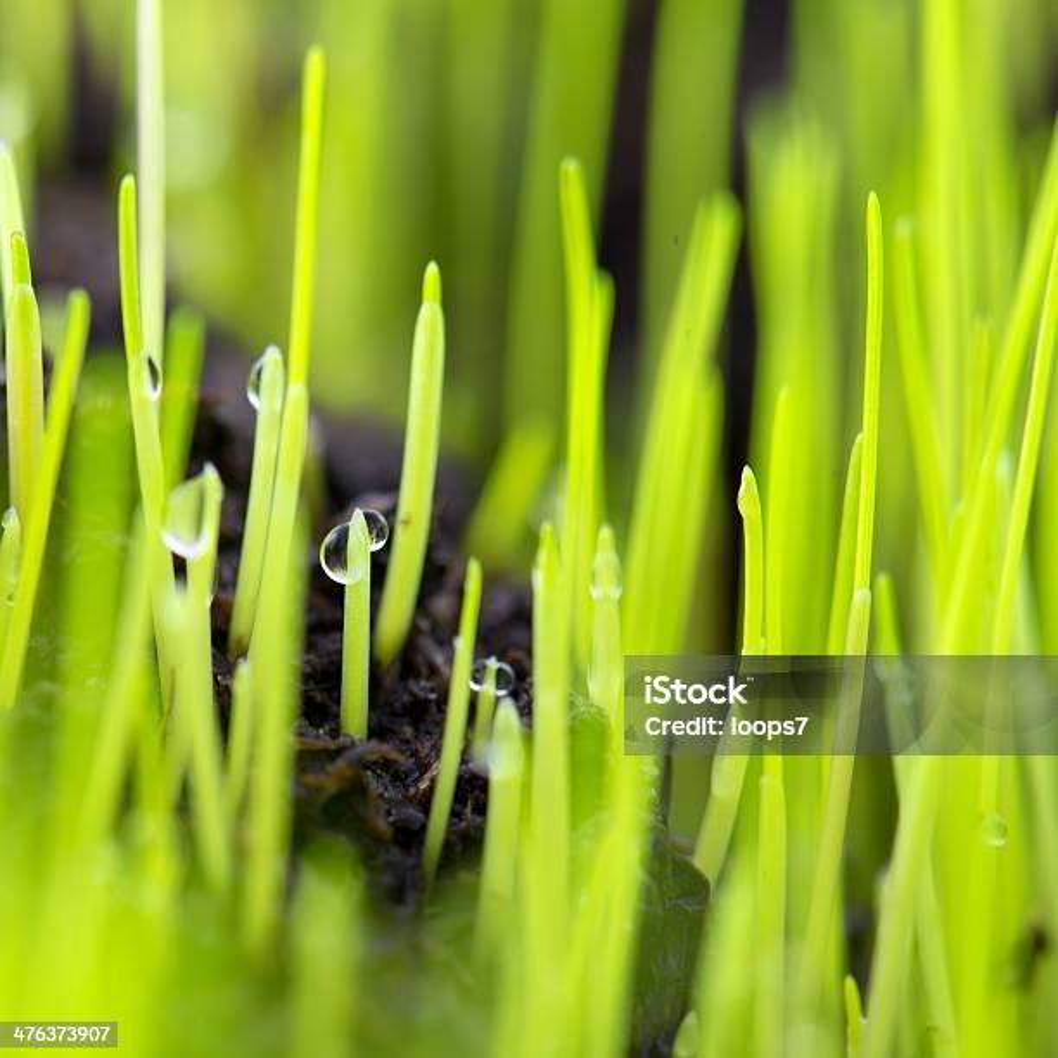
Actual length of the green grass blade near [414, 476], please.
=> About 1.9cm.
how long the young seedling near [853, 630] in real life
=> About 4.0cm.
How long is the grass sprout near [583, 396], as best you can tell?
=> About 2.5cm.
